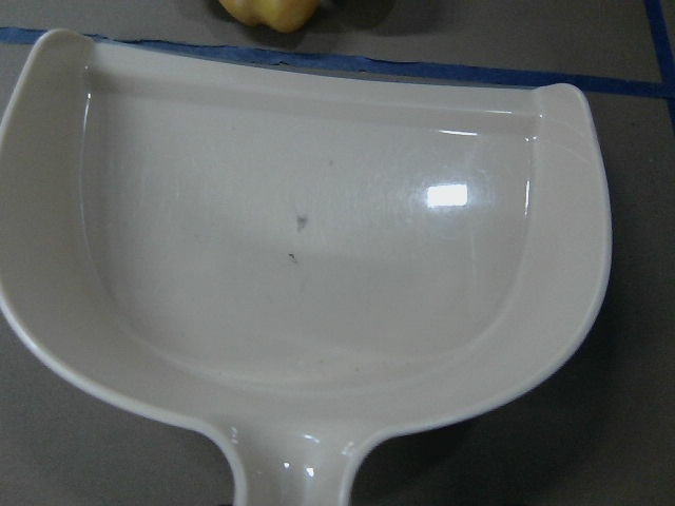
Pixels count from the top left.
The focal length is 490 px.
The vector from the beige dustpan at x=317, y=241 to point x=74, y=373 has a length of 4.1 in.
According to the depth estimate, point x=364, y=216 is 8.6 in from the camera.
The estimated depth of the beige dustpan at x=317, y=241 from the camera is 8.4 in.
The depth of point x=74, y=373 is 6.4 in.
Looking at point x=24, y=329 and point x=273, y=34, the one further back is point x=273, y=34.
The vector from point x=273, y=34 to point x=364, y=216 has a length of 4.3 in.
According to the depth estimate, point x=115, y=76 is 9.0 in from the camera.
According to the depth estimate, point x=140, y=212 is 8.4 in from the camera.
